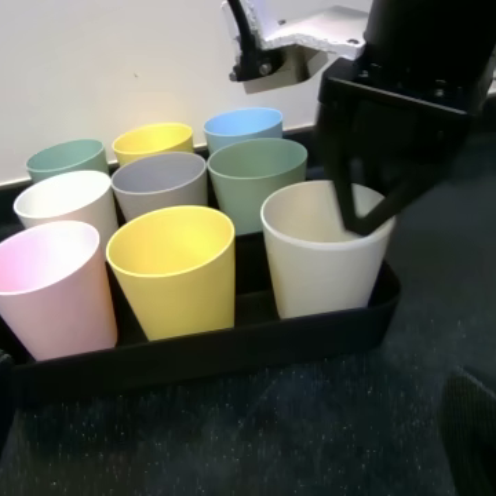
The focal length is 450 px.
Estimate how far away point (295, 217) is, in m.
0.279
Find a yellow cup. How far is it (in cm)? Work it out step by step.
Location: (172, 247)
Opposite edges: (164, 208), (185, 333)
Apparent span = sqrt((185 - 164)^2 + (333 - 208)^2) = 127 px
Actual span: about 8.1 cm
Distance = focal length * actual span / apparent span = 450 * 8.1 / 127 = 28.7 cm
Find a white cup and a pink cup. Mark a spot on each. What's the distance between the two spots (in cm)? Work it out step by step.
White cup: pixel (325, 261), depth: about 24.1 cm
Pink cup: pixel (53, 302), depth: about 24.9 cm
Gap across the image: about 15.2 cm
Depth gap = 24.9 - 24.1 = 0.8 cm
Straight-line distance = sqrt(gap across the image^2 + depth gap^2) = sqrt(15.2^2 + 0.8^2) = 15.2 cm
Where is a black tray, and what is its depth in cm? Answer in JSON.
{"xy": [266, 339], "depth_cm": 26.2}
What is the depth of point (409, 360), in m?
0.270
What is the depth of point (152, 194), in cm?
31.4
